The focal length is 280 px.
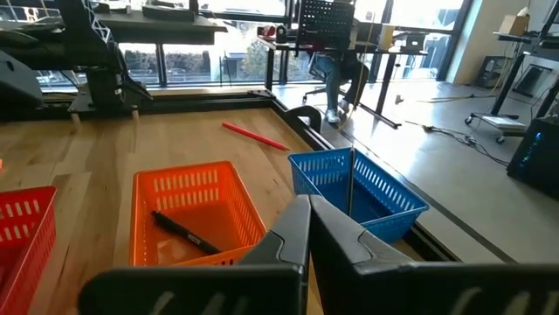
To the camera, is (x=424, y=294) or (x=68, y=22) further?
(x=68, y=22)

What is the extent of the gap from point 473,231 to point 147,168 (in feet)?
6.022

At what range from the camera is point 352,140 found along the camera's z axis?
2637 mm

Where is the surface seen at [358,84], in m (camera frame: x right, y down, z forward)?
(0.737, -0.748, 2.862)

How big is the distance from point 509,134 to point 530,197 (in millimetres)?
1148

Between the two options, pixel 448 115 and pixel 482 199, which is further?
pixel 448 115

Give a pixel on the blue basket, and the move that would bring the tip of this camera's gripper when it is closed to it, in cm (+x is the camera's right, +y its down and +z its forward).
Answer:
(358,190), offset (9.6, 2.8, 30.7)

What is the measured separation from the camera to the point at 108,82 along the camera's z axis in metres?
0.574

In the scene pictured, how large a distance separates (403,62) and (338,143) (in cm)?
284.7

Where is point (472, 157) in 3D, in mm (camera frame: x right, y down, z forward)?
(1682, -12, 2534)

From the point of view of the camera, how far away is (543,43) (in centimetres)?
245.6

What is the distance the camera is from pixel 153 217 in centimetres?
32.9

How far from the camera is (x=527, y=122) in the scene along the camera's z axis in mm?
3164

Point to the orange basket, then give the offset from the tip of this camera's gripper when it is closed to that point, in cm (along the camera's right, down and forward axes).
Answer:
(196, 210), offset (-12.3, 4.7, 24.7)

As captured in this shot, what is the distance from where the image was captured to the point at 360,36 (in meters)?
2.456

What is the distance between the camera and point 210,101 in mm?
678

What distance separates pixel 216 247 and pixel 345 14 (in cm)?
236.3

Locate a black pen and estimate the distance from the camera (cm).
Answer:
[182, 229], 31.4 cm

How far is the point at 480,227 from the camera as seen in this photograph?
169.2 cm

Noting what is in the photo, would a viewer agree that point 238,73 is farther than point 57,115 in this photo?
Yes
